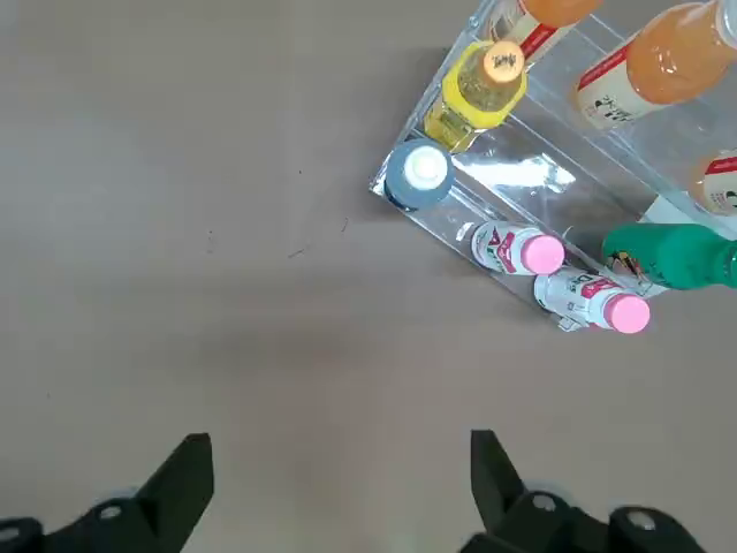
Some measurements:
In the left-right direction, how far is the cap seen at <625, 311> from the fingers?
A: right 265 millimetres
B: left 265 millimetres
A: right 265 millimetres
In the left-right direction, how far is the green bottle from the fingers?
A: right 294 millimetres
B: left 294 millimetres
A: right 294 millimetres
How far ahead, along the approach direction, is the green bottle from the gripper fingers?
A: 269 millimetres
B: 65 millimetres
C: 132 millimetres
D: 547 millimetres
A: 269 millimetres
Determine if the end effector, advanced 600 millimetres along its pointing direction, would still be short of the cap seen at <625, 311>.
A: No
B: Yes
A: No
